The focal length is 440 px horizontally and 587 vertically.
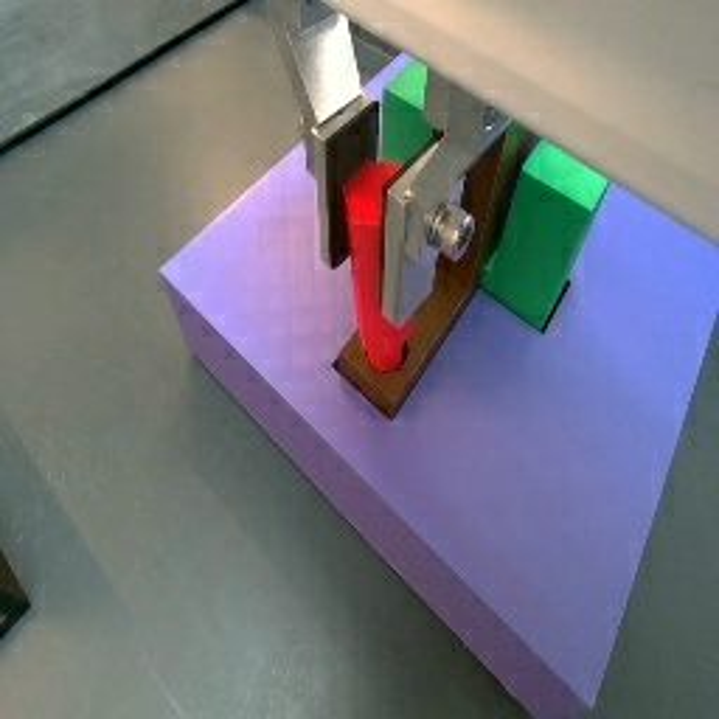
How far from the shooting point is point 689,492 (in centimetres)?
22.9

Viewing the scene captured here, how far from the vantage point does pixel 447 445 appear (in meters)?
0.18

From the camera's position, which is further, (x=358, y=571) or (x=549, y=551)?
(x=358, y=571)

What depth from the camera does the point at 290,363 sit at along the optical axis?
0.649ft

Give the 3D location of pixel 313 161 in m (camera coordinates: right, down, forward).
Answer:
(-0.013, -0.049, 0.143)

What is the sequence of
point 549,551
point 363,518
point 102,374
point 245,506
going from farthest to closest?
1. point 102,374
2. point 245,506
3. point 363,518
4. point 549,551

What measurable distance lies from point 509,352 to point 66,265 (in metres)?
0.29

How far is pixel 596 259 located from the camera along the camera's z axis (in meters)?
0.23

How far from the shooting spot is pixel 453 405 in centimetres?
18.9

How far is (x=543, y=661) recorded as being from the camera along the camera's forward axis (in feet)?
0.48

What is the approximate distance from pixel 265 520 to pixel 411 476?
0.09 metres

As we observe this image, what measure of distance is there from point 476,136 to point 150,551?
0.660 ft

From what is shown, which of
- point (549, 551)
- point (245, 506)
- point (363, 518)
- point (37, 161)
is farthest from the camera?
point (37, 161)

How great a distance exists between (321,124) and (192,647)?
174mm

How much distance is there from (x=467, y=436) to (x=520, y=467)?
0.075 ft

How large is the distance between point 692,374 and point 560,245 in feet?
0.27

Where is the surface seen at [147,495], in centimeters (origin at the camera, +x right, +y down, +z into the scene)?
(-10.6, 5.3, 22.6)

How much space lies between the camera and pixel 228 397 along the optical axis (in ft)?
0.83

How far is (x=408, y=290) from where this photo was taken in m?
0.14

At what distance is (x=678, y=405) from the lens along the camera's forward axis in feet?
0.62

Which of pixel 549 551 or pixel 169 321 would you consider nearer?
pixel 549 551

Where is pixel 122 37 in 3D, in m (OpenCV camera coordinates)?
(-0.208, -0.218, 0.393)

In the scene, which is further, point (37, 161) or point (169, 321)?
point (37, 161)
